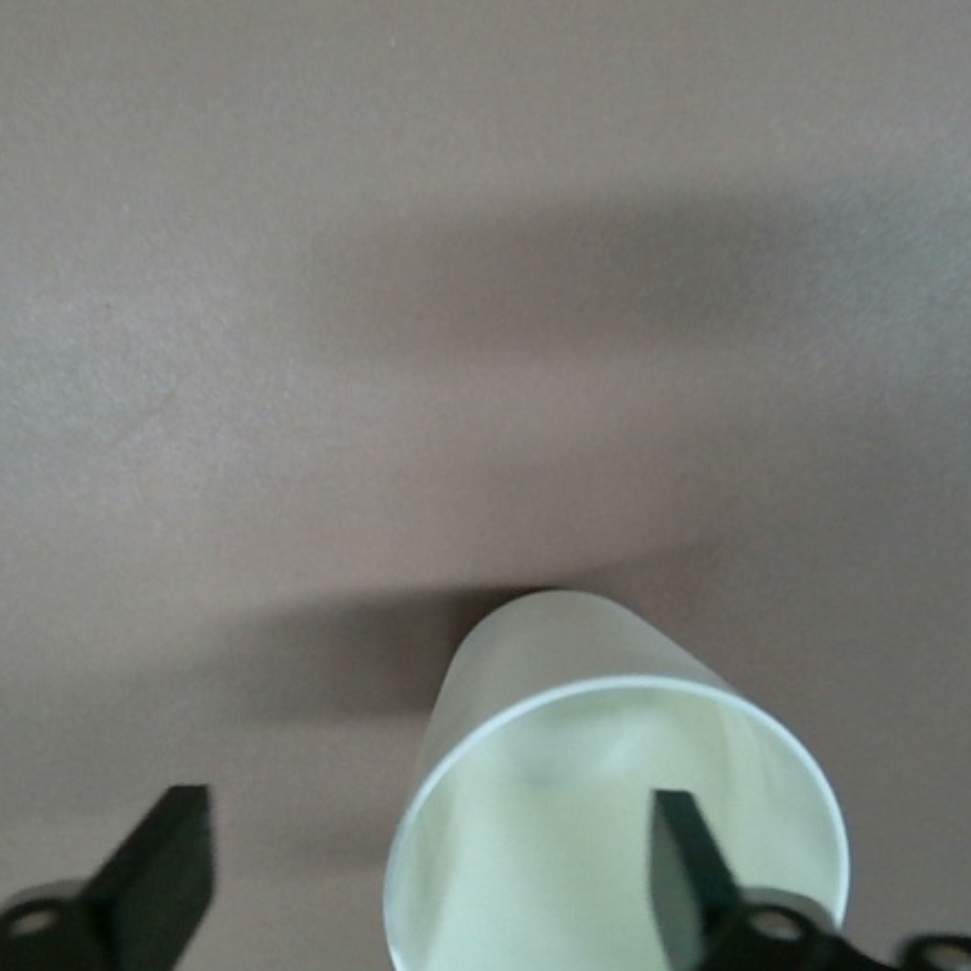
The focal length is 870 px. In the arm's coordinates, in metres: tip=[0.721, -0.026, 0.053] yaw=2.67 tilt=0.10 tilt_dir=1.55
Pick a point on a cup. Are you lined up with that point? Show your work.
Cup: pixel (589, 865)
Spot straight below the gripper: (429, 846)
Error right in the image: about 0.036 m
Error up in the image: about -0.023 m
Image right, in the arm's axes = (cos(yaw), sin(yaw)) = (cos(2.67), sin(2.67)) = (-0.891, 0.454)
Image up, in the arm's axes = (-sin(yaw), cos(yaw)) = (-0.454, -0.891)
Move = error right * image right + error up * image up = 0.036 * (-0.891, 0.454) + (-0.023) * (-0.454, -0.891) = (-0.022, 0.037) m
New position = tip + move = (0.721, -0.026) + (-0.022, 0.037) = (0.699, 0.011) m
Distance to move = sqrt((-0.022)^2 + 0.037^2) = 0.043 m
Lined up (within 0.02 m)? 0.043 >= 0.02, so no
